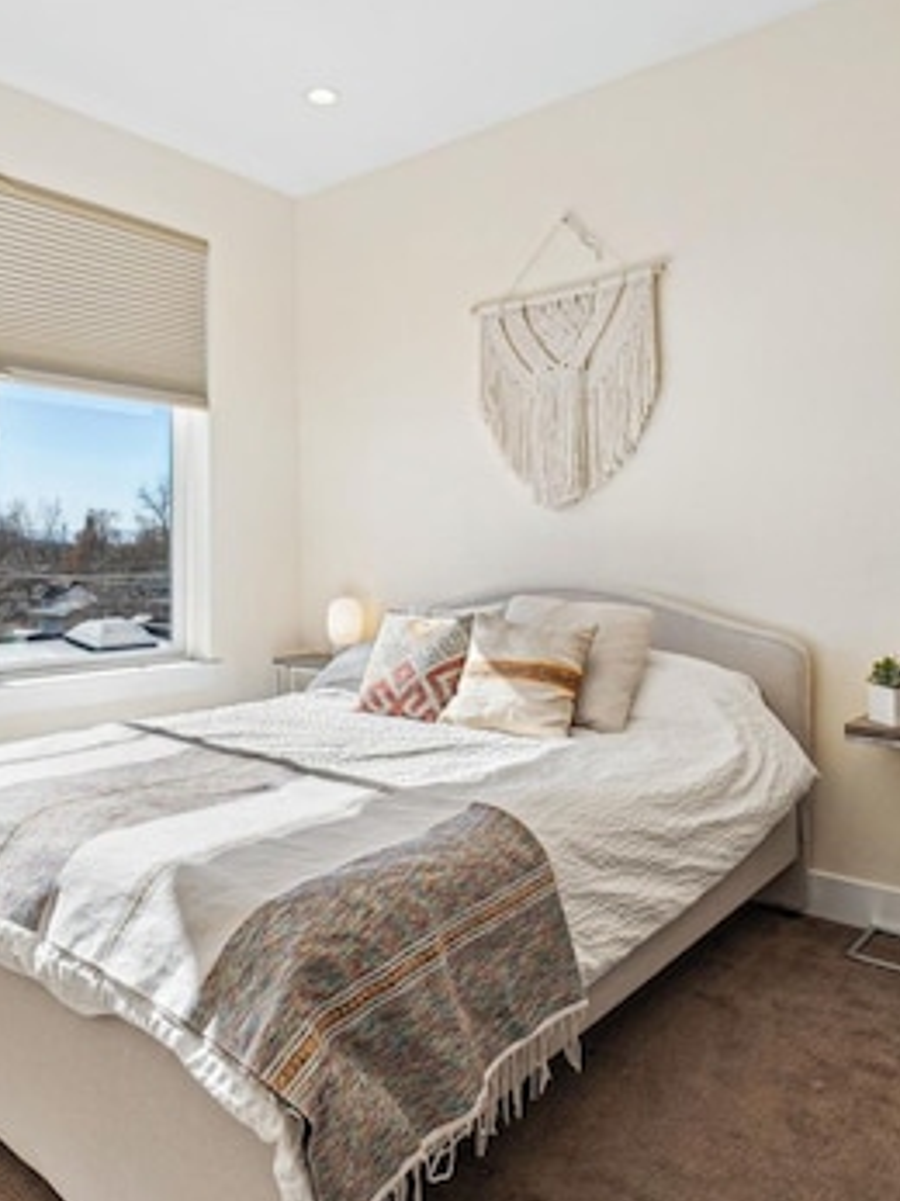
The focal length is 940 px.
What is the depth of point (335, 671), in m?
3.52
